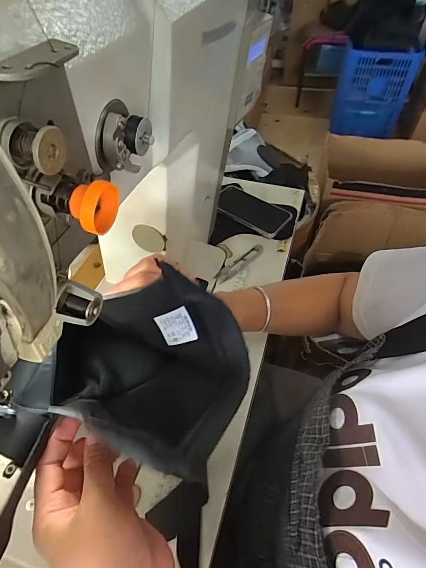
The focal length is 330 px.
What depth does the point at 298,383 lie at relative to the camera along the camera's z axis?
0.670 meters

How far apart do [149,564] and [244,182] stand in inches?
27.60

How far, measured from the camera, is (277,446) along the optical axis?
518 millimetres

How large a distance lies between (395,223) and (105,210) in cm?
115.2

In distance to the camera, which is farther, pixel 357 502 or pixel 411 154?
pixel 411 154

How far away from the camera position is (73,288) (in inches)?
6.75

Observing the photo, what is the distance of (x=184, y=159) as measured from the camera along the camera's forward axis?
0.353 meters

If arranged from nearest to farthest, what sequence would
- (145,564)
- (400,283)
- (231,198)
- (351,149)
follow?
(145,564)
(400,283)
(231,198)
(351,149)

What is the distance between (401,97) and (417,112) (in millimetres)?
146

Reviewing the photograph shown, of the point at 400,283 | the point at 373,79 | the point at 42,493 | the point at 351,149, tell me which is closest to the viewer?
the point at 42,493

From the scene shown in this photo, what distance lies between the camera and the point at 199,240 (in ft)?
2.076

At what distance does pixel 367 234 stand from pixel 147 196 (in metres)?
1.014

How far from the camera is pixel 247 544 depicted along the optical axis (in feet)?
1.491

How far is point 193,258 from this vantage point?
2.017ft

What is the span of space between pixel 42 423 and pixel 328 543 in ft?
0.755

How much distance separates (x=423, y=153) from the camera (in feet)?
4.076

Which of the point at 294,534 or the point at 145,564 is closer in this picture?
the point at 145,564

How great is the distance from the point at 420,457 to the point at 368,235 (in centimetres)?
109.7

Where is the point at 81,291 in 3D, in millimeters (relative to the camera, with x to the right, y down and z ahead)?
(-68, 4, 172)

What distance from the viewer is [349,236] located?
3.919ft

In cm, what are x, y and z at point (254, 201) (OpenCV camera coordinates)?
(8.9, -17.6, 71.3)

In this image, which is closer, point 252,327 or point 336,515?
point 336,515

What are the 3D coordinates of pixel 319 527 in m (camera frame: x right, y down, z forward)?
(0.079, 0.181, 0.246)
